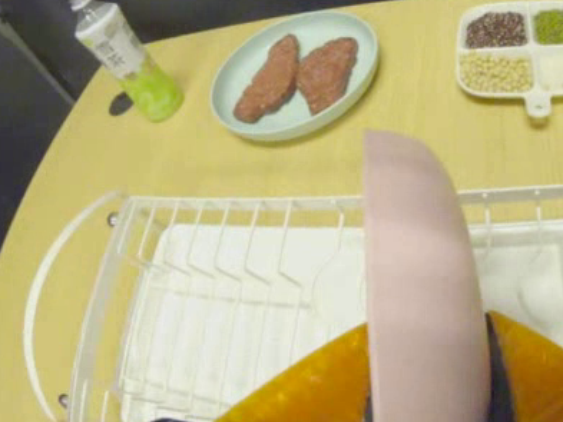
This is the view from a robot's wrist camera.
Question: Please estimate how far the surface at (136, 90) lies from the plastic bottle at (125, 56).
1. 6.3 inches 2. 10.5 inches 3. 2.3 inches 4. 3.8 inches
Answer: 3. 2.3 inches

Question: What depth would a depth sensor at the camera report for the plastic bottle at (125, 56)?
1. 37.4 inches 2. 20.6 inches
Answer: 2. 20.6 inches

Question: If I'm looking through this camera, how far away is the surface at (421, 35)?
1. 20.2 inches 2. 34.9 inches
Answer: 1. 20.2 inches

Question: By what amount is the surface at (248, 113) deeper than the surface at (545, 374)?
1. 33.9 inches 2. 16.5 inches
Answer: 2. 16.5 inches

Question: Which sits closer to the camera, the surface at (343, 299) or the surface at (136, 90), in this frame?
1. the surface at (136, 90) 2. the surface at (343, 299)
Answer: 2. the surface at (343, 299)

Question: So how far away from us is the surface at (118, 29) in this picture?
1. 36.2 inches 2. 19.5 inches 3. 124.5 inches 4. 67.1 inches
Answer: 2. 19.5 inches

